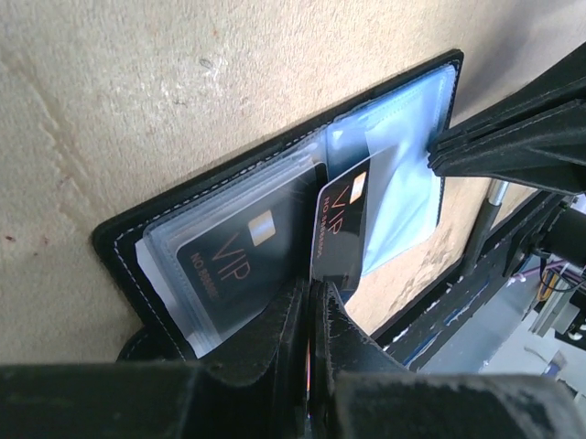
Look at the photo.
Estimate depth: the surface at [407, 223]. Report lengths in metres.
0.210m
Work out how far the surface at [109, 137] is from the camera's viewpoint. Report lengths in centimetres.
9.3cm
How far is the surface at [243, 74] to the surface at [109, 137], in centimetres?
3.7cm
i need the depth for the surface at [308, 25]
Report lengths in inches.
4.3in
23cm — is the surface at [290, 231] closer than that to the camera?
yes
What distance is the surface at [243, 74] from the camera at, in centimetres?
10.6cm
